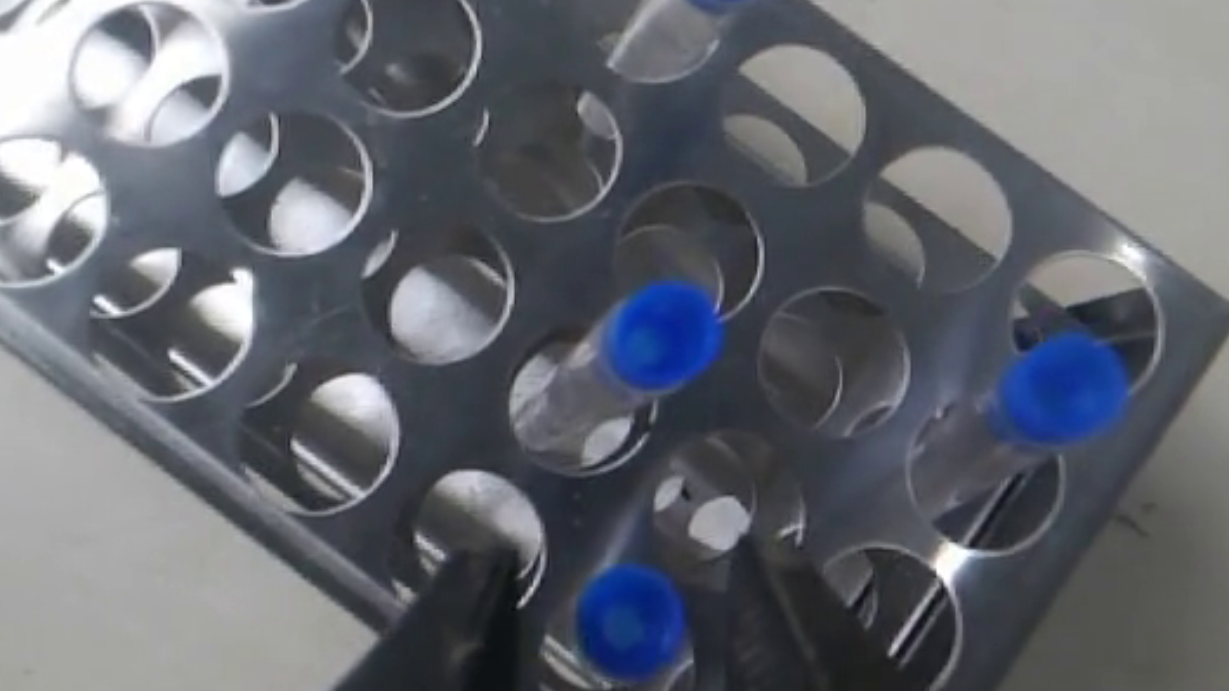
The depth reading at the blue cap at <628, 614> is 6 in.
